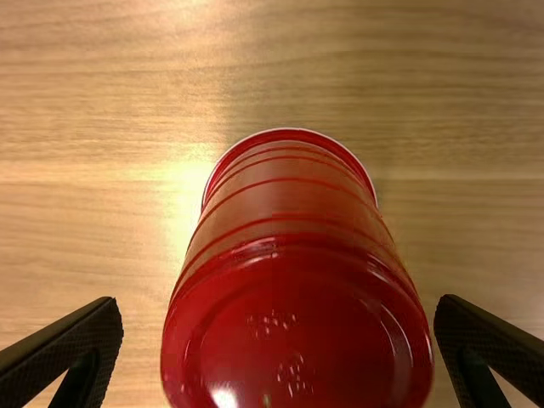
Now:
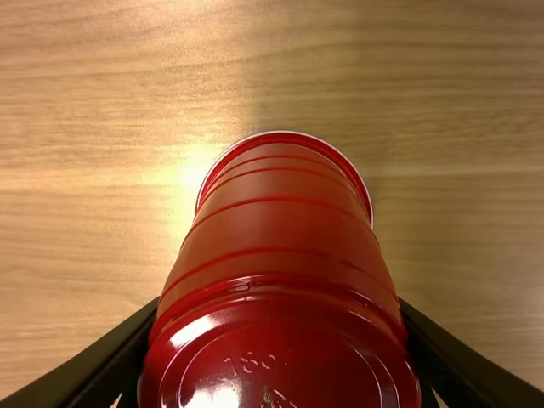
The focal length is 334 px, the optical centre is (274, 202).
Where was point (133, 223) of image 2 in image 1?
[153, 218]
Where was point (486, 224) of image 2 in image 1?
[497, 229]
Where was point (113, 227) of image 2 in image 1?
[134, 221]
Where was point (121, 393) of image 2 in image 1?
on the gripper
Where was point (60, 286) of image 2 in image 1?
[78, 279]
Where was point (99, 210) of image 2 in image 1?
[122, 204]
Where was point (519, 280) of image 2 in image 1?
[529, 285]
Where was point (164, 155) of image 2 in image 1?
[189, 153]
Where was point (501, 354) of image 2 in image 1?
hidden
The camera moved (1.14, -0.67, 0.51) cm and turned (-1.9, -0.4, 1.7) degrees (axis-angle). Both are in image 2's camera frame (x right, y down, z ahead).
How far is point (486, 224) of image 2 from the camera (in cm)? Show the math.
In image 1: (497, 229)
Lens distortion: small
Corrected for the turn = (497, 229) rotated by (1.9, 0.4, -1.7) degrees = (501, 211)
Disparity in x = 501 - 486 = 15 px
Pixels from centre = 501 - 274 = 227 px
Depth = (focal length × move right - pixels from centre × move ahead) / disparity = (334 × 1.14 - 227 × 0.51) / 15 = (380.76 - 115.77) / 15 = 264.99 / 15 = 17.7 cm
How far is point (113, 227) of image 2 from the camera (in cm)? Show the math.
In image 1: (134, 221)
Lens distortion: small
Corrected for the turn = (134, 221) rotated by (1.9, 0.4, -1.7) degrees = (137, 214)
Disparity in x = 137 - 113 = 24 px
Pixels from centre = 137 - 274 = -137 px
Depth = (focal length × move right - pixels from centre × move ahead) / disparity = (334 × 1.14 - (-137) × 0.51) / 24 = (380.76 - (-69.87)) / 24 = 450.63 / 24 = 18.8 cm
